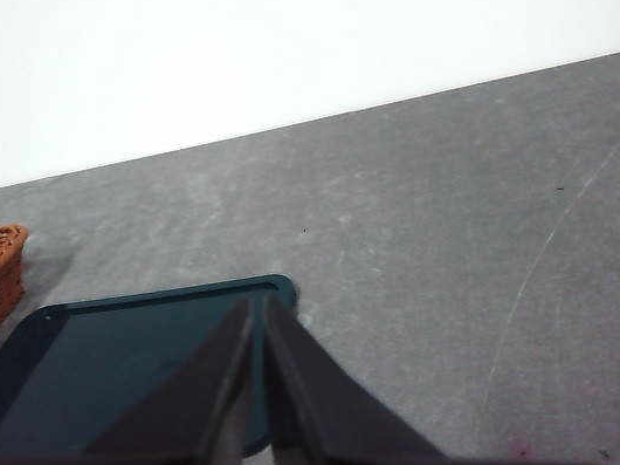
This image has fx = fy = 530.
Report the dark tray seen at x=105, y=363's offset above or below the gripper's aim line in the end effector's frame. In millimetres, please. down 210 millimetres
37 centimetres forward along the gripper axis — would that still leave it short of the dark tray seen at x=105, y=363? no
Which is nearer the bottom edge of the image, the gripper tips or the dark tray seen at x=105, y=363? the dark tray seen at x=105, y=363
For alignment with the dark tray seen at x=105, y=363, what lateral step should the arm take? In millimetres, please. left 119 millimetres
